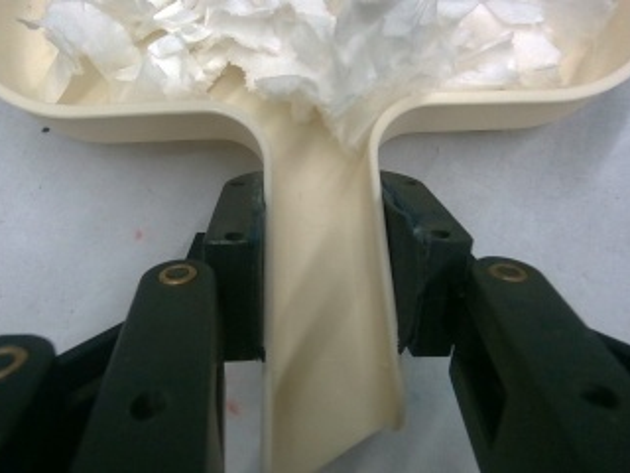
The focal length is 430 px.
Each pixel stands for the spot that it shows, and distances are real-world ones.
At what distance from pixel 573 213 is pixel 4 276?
161 millimetres

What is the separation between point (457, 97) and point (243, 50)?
4.9 cm

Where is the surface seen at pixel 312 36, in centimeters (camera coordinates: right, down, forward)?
(-0.1, -4.4, 9.4)

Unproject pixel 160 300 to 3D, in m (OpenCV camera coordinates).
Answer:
(-0.023, 0.010, 0.064)

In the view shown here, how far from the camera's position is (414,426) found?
11.1 centimetres

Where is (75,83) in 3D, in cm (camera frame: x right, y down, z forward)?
(-6.0, -3.8, 10.4)

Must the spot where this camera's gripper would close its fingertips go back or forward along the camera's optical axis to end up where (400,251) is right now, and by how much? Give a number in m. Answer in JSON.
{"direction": "back", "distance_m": 0.027}

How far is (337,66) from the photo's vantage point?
0.092 metres

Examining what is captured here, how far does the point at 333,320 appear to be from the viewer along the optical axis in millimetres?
98

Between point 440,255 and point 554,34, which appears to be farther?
point 554,34

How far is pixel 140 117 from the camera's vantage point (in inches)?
3.50

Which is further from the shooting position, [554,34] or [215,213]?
[554,34]

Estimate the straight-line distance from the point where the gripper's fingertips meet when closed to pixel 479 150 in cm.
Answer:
5.4

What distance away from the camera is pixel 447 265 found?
7.2 cm

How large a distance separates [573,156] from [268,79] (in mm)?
90

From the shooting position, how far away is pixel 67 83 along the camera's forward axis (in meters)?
0.102

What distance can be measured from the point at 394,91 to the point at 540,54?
40mm

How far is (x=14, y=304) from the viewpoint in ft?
0.378

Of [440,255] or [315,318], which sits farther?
[315,318]

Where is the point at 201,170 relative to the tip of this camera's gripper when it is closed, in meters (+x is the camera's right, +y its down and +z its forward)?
(-0.033, -0.015, 0.015)

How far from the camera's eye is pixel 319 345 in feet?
0.314

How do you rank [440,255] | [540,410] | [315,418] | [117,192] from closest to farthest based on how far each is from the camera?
[540,410]
[440,255]
[315,418]
[117,192]

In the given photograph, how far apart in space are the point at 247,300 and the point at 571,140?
108 mm

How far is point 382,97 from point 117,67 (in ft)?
0.215

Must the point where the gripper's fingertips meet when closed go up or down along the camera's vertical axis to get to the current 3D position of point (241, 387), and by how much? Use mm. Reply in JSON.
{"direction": "down", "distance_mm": 44}

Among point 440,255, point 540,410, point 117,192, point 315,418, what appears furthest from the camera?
point 117,192

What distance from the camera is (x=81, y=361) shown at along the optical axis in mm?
61
